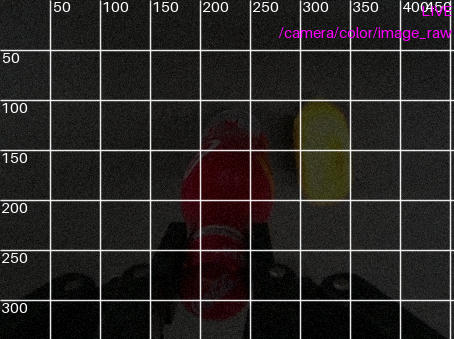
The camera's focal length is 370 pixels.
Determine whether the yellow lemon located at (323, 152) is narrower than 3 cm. No
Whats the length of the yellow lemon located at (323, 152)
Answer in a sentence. End to end, the yellow lemon located at (323, 152) spans about 8.7 cm.
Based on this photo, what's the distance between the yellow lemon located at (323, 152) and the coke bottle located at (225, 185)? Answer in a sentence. The vector from the yellow lemon located at (323, 152) to the coke bottle located at (225, 185) has a length of 12.6 cm.
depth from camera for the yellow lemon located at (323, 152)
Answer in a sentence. The yellow lemon located at (323, 152) is at a depth of 27.9 cm.
